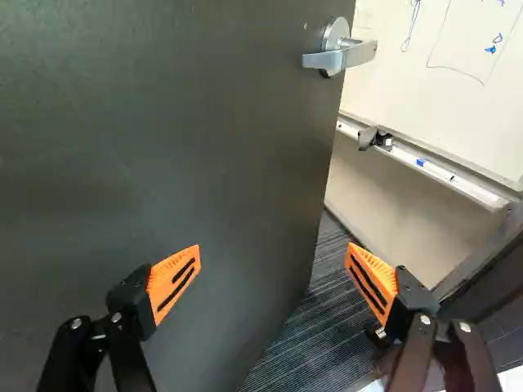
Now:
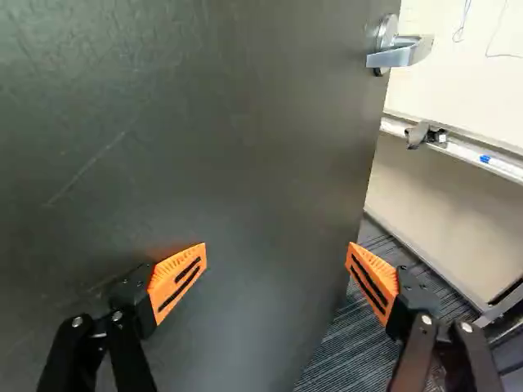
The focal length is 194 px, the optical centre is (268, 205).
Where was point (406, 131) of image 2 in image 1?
[359, 133]
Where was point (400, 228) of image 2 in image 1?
[357, 224]
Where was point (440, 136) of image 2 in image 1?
[387, 140]
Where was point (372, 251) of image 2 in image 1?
[330, 245]
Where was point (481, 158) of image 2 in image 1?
[418, 162]
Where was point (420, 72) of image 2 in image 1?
[373, 78]
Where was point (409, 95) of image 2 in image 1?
[364, 99]
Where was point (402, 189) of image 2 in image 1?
[359, 188]
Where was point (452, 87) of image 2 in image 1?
[398, 95]
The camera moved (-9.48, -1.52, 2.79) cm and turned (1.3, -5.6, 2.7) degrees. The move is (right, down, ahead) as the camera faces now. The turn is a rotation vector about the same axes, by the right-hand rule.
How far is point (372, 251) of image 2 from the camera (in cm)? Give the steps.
Match in image 1: (330, 245)
Lens distortion: small
Corrected for the turn = (330, 245) rotated by (-1.3, 5.6, -2.7) degrees = (354, 248)
Disparity in x = 354 - 372 = -18 px
Pixels from centre = 354 - 268 = 86 px
Depth = (focal length * move right - pixels from centre * move ahead) / disparity = (194 * (-9.48) - 86 * 2.79) / (-18) = (-1839.12 - 239.94) / (-18) = -2079.06 / (-18) = 115.5 cm
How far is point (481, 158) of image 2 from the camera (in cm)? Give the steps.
Match in image 1: (418, 162)
Lens distortion: too large to triangulate
Depth ≈ 57.7 cm
